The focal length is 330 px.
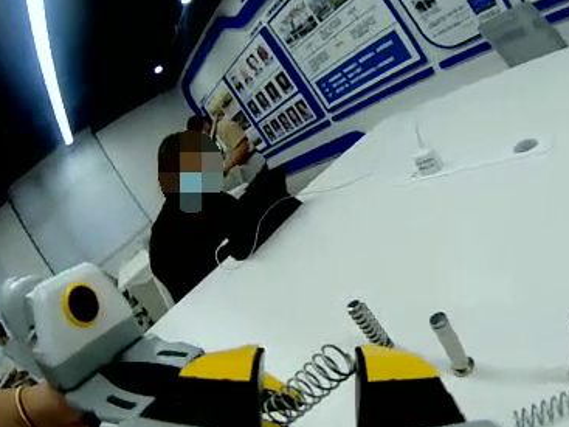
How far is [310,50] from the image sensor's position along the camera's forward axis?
8.750 feet

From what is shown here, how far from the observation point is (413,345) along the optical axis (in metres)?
0.24

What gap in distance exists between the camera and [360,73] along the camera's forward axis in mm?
2499

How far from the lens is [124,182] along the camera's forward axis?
440.9cm

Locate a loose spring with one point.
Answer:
(558, 404)

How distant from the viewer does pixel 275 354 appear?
1.158 feet

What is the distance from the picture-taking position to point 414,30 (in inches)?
74.76

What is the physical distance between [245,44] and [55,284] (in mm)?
3540

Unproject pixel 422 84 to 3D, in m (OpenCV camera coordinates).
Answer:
(1.036, -0.972, 2.173)

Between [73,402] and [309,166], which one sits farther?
[309,166]

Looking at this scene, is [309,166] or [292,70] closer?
[292,70]

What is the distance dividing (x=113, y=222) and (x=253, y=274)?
437.3 centimetres

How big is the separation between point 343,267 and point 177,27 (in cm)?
426.6

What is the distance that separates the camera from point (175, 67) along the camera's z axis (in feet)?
14.67

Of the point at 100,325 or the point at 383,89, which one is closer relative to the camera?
the point at 100,325

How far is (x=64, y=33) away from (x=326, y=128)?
2931 millimetres

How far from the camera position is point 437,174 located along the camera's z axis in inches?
19.28

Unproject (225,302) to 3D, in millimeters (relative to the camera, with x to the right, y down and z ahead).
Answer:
(-112, 166, 592)
